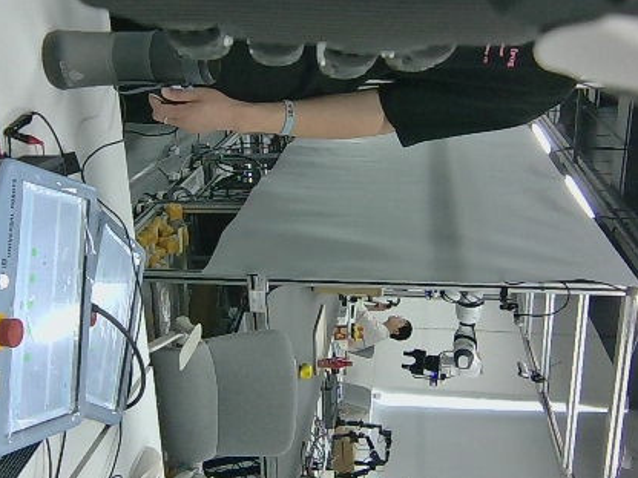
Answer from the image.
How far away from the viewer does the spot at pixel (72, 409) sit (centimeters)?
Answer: about 86.6 cm
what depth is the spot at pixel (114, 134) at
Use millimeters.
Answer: about 1169 mm
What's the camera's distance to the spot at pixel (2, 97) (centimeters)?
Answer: about 83.5 cm
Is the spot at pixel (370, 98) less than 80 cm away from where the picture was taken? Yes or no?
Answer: no
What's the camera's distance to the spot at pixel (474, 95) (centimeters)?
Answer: about 118.1 cm
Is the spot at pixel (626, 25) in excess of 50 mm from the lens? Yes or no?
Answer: yes
